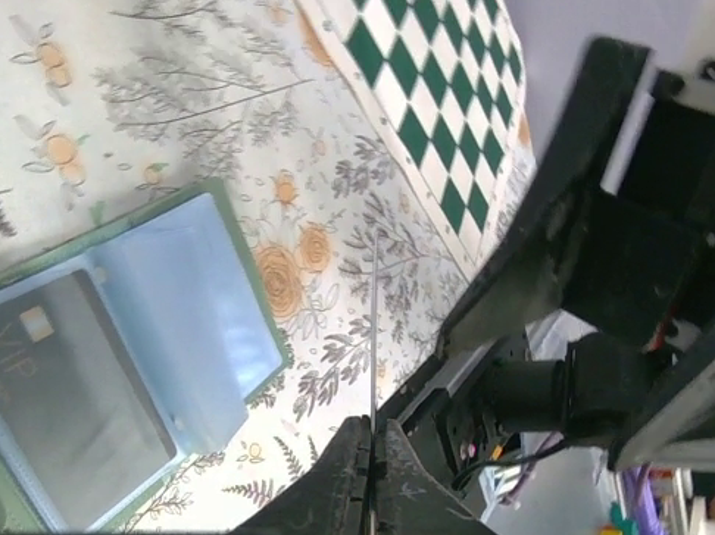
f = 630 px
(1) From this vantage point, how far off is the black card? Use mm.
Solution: Its depth is about 223 millimeters.
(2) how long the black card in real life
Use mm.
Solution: My estimate is 85 millimeters.
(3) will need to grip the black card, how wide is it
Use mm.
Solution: Around 50 millimeters across.
